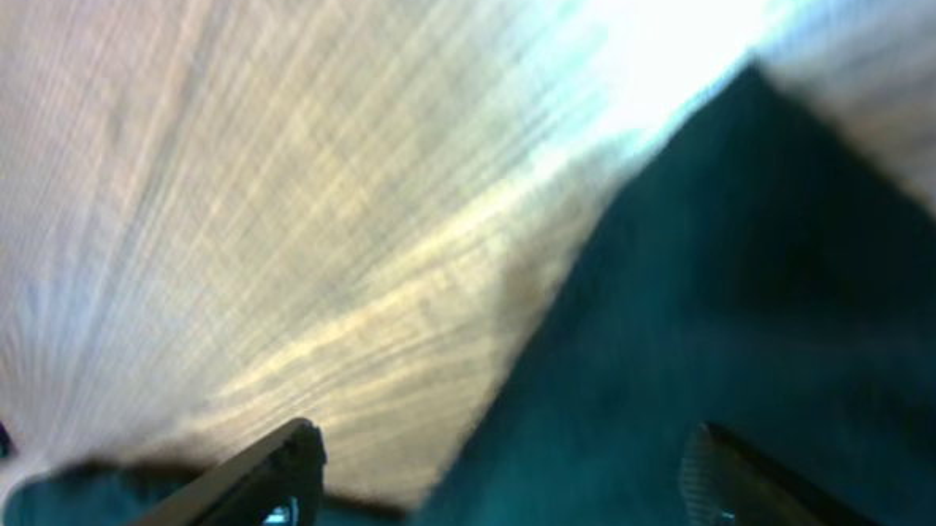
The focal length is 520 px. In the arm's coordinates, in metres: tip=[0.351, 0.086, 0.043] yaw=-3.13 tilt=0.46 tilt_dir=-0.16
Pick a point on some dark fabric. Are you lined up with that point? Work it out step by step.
Dark fabric: at (776, 309)
Spot straight below the gripper: (589, 327)
Error right in the image ≈ 0.044 m
Error up in the image ≈ 0.015 m
Image right, in the arm's axes = (cos(yaw), sin(yaw)) = (cos(-3.13), sin(-3.13)) = (-1.000, -0.012)
Image up, in the arm's axes = (-sin(yaw), cos(yaw)) = (0.012, -1.000)
Move = error right · image right + error up · image up = 0.044 · (-1.000, -0.012) + 0.015 · (0.012, -1.000) = (-0.044, -0.016) m
New position = tip + move = (0.351, 0.086) + (-0.044, -0.016) = (0.307, 0.070) m
Length of the move = √((-0.044)² + (-0.016)²) = 0.047 m
Lined up (within 0.02 m)? 0.047 ≥ 0.02, so no
